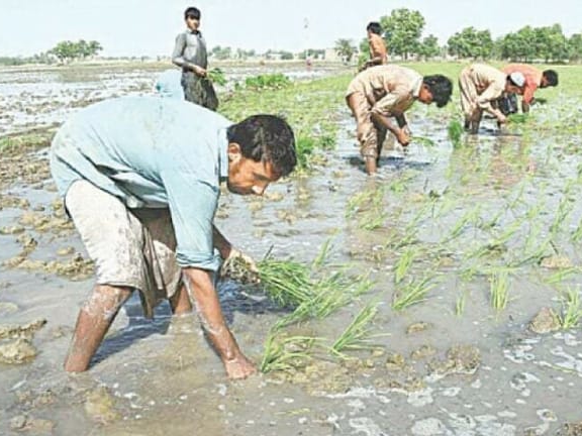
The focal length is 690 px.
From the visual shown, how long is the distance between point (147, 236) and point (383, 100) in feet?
12.4

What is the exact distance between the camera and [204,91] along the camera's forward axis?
6.92 meters

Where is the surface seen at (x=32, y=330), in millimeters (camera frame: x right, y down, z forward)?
(-1165, 509, 3154)

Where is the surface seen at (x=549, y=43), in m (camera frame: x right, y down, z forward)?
(26.47, -17.88, 69.50)

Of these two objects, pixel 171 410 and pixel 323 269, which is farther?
pixel 323 269

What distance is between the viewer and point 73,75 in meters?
39.2

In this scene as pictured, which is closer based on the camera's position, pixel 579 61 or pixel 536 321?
pixel 536 321

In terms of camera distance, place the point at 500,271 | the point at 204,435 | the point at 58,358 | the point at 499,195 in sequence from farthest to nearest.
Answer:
the point at 499,195, the point at 500,271, the point at 58,358, the point at 204,435

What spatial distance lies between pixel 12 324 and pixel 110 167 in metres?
1.15

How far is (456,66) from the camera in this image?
41.3 metres

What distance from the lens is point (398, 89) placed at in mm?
6111

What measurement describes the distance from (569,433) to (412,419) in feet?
1.70

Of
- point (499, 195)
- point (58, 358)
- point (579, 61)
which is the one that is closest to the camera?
point (58, 358)

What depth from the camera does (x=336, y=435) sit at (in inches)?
90.9

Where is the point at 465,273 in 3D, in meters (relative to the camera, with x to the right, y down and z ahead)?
(0.96, 0.30, 3.75)

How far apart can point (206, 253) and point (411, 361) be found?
41.1 inches

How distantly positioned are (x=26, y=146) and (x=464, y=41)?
70.4m

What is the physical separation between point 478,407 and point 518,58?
74.7m

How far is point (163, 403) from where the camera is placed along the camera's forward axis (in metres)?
2.52

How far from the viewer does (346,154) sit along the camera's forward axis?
8012 millimetres

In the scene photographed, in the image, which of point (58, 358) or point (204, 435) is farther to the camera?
point (58, 358)

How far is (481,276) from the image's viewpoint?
3.78 meters

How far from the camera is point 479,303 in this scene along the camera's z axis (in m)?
3.41
